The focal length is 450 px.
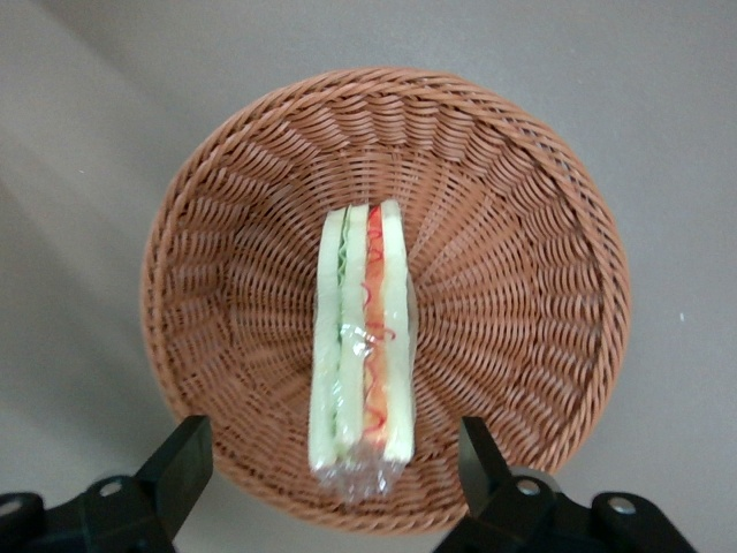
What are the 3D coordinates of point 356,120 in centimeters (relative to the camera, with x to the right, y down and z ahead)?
(-0.9, -9.6, 26.4)

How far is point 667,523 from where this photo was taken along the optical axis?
0.092 meters

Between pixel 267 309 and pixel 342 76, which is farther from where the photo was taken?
pixel 267 309

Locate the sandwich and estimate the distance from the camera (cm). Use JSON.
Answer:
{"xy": [363, 345], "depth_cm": 22.8}

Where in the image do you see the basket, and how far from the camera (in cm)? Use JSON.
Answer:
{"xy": [230, 230], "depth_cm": 30.2}

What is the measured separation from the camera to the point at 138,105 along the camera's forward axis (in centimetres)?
30.1

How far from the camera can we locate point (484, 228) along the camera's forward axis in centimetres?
29.3

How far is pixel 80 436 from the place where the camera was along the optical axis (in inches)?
14.35

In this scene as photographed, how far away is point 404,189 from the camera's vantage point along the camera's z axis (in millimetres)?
290

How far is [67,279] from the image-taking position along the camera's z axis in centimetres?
33.4

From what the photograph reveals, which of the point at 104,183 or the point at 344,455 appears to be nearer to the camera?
the point at 344,455

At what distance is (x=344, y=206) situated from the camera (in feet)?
0.962

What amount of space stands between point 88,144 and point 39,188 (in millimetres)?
51

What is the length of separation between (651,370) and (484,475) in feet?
0.888

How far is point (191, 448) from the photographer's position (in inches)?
5.25

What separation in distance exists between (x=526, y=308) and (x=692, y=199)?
129 mm

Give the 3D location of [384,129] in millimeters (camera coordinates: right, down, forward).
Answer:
(8, -93, 272)

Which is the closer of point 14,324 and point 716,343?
point 716,343

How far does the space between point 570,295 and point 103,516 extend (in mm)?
263
